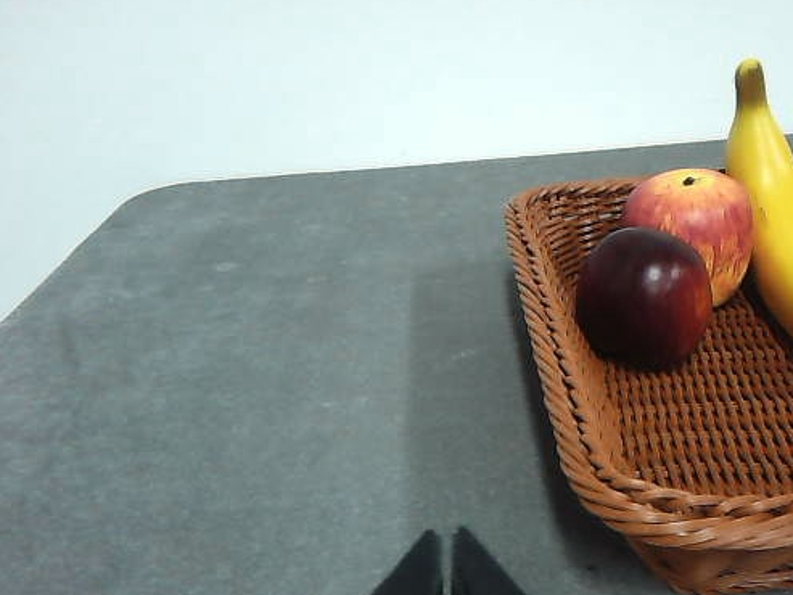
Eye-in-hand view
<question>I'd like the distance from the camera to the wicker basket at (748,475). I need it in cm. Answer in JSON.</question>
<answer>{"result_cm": 29.1}</answer>
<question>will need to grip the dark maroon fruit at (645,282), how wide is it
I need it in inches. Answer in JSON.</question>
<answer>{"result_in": 2.4}</answer>
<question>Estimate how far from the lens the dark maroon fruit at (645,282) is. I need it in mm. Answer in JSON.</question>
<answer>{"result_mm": 327}</answer>
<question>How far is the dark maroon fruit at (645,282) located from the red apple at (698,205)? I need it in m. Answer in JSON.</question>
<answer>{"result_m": 0.069}</answer>
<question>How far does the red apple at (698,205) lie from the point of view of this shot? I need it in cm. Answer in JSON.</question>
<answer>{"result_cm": 36.6}</answer>
